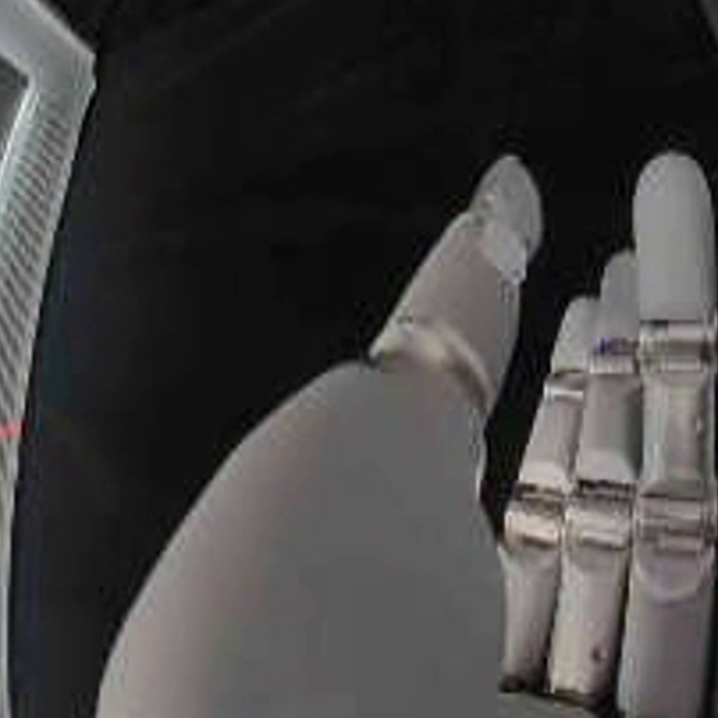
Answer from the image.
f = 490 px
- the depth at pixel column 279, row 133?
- 98.6 cm
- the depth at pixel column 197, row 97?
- 117.8 cm
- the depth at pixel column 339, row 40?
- 98.2 cm
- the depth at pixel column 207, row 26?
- 126.4 cm
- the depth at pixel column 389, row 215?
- 80.0 cm
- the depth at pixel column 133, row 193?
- 120.4 cm
